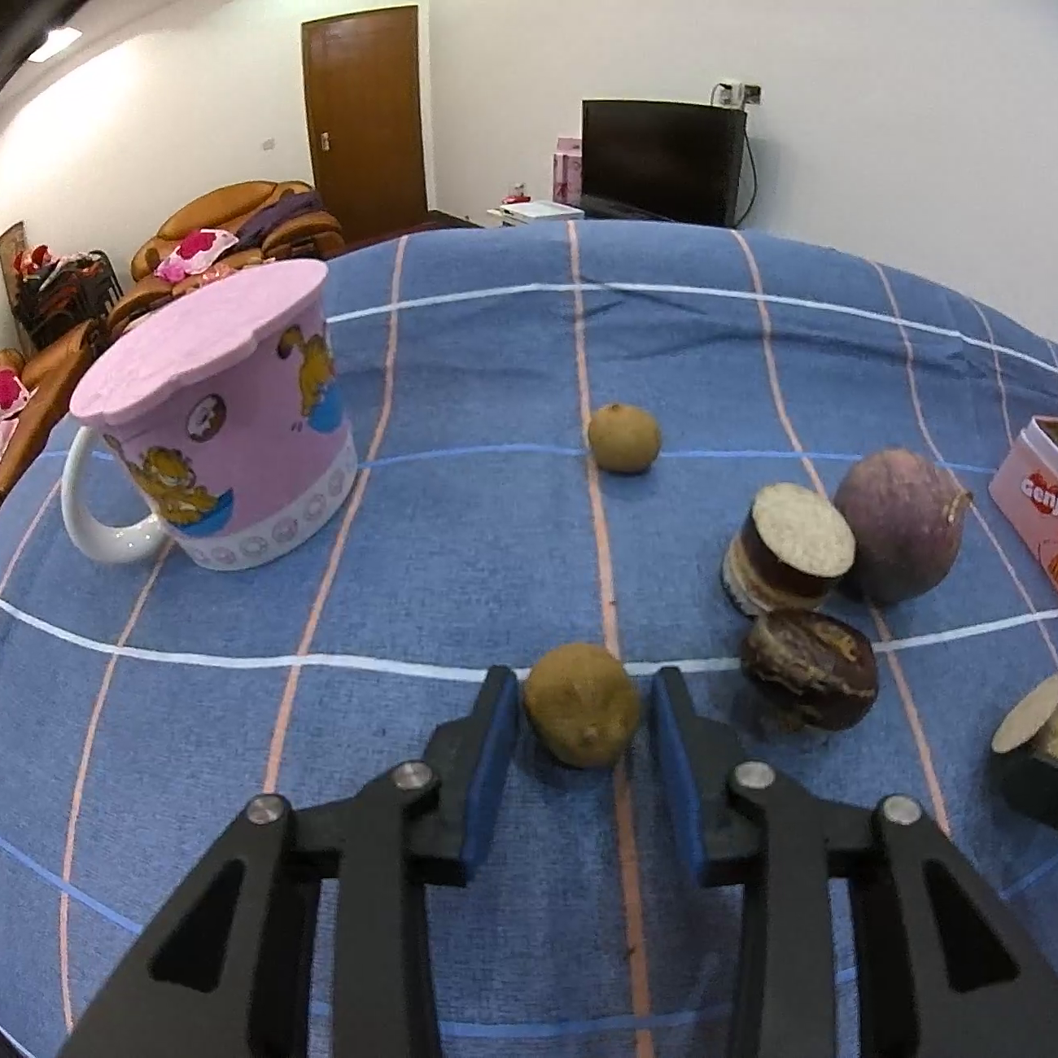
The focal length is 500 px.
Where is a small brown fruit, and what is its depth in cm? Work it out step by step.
Location: (580, 699)
Edges: (544, 656), (622, 752)
Size in the image = sqrt((622 - 544)**2 + (752 - 656)**2) = 124 px
Actual size ~ 2.8 cm
Depth = focal length * actual size / size in the image = 500 * 2.8 / 124 = 11.3 cm
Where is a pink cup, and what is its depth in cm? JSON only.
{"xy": [219, 402], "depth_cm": 10.5}
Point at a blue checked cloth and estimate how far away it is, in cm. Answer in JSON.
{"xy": [304, 703], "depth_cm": 11.6}
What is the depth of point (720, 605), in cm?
14.4
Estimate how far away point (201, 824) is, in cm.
8.9
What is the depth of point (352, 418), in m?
0.201
